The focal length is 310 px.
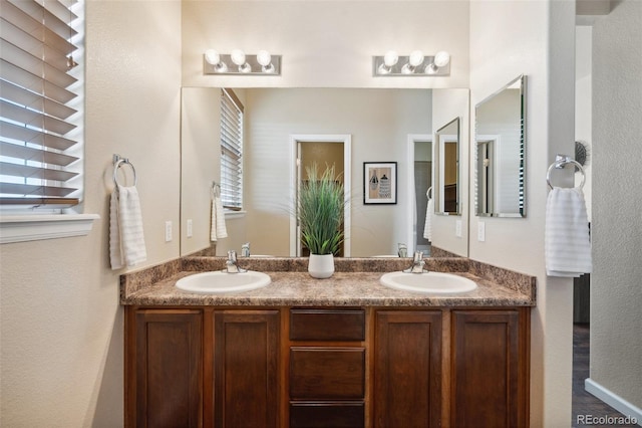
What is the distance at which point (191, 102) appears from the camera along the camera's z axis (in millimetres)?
2033

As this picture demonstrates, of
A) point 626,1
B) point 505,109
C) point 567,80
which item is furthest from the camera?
point 626,1

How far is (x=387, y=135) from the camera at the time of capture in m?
2.07

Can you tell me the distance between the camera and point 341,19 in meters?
2.02

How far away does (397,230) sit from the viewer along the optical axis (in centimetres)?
207

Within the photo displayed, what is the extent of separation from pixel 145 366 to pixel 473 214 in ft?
6.40

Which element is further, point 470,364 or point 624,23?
point 624,23

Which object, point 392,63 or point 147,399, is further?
point 392,63

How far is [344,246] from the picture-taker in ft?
6.70

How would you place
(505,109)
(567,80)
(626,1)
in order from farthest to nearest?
(626,1) → (505,109) → (567,80)

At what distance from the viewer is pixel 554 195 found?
1287 millimetres

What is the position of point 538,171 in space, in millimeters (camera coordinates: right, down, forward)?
(972, -191, 1396)

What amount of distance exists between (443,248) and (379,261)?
1.44ft

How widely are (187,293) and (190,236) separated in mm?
616

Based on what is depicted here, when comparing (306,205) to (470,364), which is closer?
(470,364)

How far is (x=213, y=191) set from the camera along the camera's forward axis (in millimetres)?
2076

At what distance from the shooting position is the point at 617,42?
6.44 ft

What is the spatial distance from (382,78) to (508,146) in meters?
0.89

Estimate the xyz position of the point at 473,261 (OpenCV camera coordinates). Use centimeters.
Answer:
(94, 29, 192)

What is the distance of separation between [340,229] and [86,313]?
1.35m

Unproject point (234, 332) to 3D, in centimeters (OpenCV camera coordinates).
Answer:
(-40, 55, 145)

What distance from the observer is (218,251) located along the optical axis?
2.06 metres

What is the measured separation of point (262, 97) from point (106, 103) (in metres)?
0.94
